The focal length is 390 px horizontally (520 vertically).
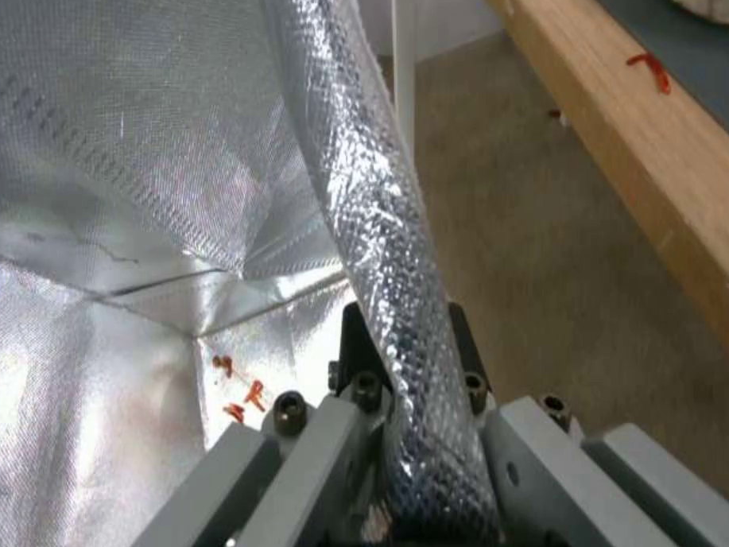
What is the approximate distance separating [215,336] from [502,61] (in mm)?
1326

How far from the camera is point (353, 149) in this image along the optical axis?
9.6cm

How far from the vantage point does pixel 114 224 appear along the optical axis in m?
0.192

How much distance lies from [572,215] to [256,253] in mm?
980

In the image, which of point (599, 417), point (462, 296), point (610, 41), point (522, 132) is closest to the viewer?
point (610, 41)

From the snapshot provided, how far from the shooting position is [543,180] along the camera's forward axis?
107.2cm

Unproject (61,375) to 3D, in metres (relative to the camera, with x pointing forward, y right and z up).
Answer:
(0.225, -0.179, -0.045)

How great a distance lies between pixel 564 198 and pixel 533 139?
0.189m

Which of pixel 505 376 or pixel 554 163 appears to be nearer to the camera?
pixel 505 376

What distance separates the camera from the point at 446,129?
123.4 cm

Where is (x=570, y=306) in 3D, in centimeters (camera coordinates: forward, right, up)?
(89.0, 47.4, -5.7)

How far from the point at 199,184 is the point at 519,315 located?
2.791ft

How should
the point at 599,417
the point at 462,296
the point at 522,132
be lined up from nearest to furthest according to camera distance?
the point at 599,417 < the point at 462,296 < the point at 522,132

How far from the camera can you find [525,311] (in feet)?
2.972

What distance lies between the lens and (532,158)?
3.649 feet

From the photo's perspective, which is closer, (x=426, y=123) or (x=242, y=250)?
(x=242, y=250)

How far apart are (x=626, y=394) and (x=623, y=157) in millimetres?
784

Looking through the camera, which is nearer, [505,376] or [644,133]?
[644,133]

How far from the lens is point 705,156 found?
0.491 feet

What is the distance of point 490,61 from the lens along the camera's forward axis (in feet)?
4.399

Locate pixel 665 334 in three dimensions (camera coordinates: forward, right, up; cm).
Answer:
(82.3, 64.5, -9.8)

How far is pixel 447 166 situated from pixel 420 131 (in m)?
0.153

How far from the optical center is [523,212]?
1.036 m
